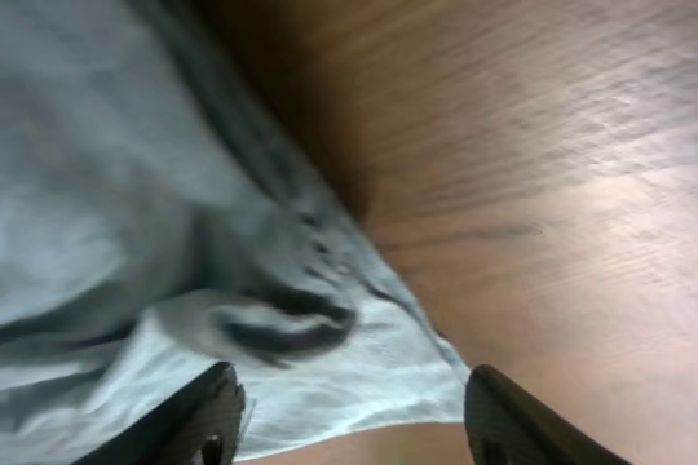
What's the horizontal offset of the cloth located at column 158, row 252 from the tool tip in this view in cm?
Answer:
About 5.4cm left, I think.
Give the depth of the cloth relative to the camera. Measure in cm.
Answer:
Looks like 11.8cm.
What's the vertical misalignment between the gripper heading and the cloth, seen in the wrist cam in cm?
Answer:
Go 1.7cm up.
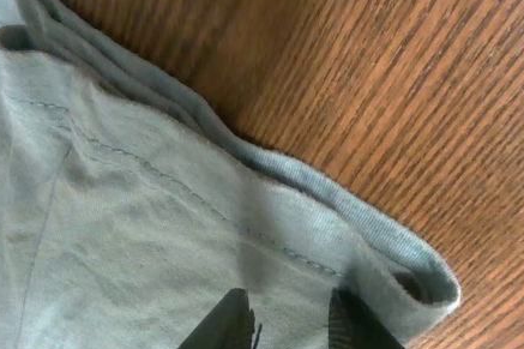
What's the horizontal offset of the fabric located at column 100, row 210 from the tool tip in this view in cm?
Answer:
About 5.6cm left, I think.
Give the depth of the fabric relative to the camera. Measure in cm.
Answer:
Looks like 11.4cm.
What's the vertical misalignment between the gripper heading and the fabric, seen in the wrist cam in cm?
Answer:
Go 1.2cm up.
